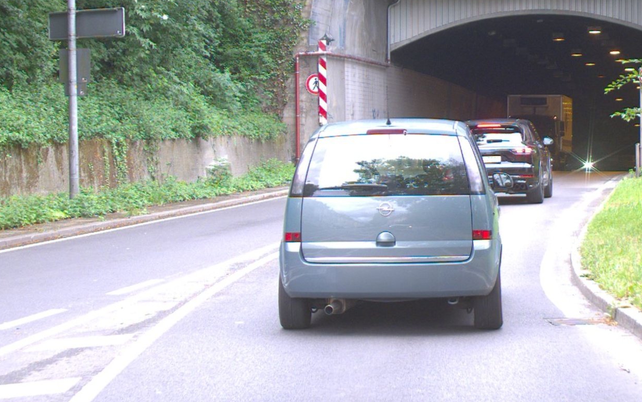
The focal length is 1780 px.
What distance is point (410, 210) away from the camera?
12.4 meters

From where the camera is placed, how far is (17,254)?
22.2 m

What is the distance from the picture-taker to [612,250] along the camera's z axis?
63.9 ft

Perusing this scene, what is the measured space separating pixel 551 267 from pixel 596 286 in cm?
285

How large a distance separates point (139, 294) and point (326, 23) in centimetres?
3547

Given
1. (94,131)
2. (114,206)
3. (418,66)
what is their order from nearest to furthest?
(114,206)
(94,131)
(418,66)

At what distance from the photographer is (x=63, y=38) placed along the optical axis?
3518 centimetres

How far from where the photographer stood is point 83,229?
1033 inches

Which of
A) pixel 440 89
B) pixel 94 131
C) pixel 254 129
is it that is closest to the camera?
pixel 94 131

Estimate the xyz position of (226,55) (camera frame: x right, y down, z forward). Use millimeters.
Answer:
(-2807, -4266, 52793)

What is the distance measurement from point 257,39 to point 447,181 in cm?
3915

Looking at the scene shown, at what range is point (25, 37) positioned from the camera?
33143mm

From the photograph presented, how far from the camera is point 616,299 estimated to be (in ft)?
50.0

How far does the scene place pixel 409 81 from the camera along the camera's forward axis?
61.7 metres

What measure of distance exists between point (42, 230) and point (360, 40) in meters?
29.5

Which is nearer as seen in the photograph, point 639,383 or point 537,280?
point 639,383

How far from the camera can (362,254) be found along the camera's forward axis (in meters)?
12.4

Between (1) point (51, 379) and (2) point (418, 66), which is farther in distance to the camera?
(2) point (418, 66)

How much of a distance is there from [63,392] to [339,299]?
2.47 meters

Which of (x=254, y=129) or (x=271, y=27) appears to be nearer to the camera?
(x=254, y=129)

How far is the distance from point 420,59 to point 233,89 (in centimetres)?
1795

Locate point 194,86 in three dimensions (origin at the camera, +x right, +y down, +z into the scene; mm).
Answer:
(-2994, -2694, 42264)

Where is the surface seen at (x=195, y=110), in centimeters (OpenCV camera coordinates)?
(-287, -205, 4075)
